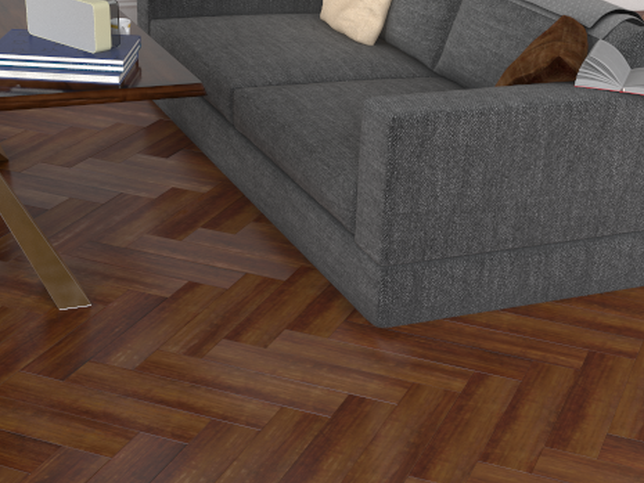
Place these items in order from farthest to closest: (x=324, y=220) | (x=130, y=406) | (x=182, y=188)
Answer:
(x=182, y=188)
(x=324, y=220)
(x=130, y=406)

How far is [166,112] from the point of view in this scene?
5.41 metres

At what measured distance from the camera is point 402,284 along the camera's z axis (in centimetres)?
357

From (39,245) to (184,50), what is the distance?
1.56 meters

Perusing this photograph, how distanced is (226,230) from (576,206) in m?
1.22

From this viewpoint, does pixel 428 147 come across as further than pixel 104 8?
Yes

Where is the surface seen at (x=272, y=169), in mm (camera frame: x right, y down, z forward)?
(-171, -246, 4287)

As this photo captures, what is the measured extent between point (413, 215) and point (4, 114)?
2494 mm

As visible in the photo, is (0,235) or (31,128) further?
(31,128)

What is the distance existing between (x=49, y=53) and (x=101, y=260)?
38.6 inches

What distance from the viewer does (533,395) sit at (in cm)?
327

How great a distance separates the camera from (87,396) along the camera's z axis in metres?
3.18

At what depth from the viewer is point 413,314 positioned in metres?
3.63

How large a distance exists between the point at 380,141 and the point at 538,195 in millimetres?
547

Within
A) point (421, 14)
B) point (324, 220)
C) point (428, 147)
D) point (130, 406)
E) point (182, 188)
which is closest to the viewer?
point (130, 406)

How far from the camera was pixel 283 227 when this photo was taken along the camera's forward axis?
166 inches

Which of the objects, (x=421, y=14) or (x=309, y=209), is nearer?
(x=309, y=209)

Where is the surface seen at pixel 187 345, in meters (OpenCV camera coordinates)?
(-0.38, 0.29, 3.46)

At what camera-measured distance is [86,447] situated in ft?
9.70

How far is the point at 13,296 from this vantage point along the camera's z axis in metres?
3.71

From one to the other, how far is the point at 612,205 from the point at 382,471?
1.32 m

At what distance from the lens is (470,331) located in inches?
142

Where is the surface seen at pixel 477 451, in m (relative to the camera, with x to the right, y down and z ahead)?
(0.38, 0.52, 2.99)
